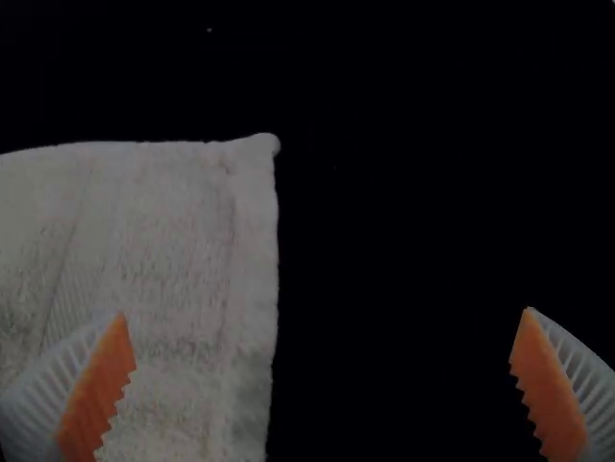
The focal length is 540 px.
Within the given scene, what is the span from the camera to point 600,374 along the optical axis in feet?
0.310

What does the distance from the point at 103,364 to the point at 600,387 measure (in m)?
0.109

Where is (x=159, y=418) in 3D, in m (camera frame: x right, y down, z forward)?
(-0.051, 0.058, 0.159)

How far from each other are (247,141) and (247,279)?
5.8cm

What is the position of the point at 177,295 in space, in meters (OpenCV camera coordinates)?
(-0.048, 0.019, 0.179)

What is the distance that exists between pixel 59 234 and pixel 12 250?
0.024 metres

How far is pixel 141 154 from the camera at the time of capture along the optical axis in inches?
8.16

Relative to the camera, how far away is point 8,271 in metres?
0.183

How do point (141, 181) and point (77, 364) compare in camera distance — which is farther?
point (141, 181)

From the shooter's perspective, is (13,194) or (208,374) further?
(13,194)

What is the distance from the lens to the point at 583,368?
0.321ft

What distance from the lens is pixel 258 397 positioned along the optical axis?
162 mm

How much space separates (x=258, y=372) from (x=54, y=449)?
89 millimetres

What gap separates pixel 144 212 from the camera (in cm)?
19.5

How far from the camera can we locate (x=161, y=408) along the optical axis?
0.527 feet

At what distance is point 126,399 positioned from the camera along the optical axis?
0.162 meters

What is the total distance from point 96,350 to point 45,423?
0.025 meters

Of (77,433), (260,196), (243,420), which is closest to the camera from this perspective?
(77,433)

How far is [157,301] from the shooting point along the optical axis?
179 mm

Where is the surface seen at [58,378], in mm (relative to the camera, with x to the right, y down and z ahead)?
(-54, 29, 96)

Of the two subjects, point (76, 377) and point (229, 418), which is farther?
point (229, 418)

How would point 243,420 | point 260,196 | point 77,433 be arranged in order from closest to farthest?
point 77,433 → point 243,420 → point 260,196

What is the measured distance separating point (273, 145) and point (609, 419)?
157 mm
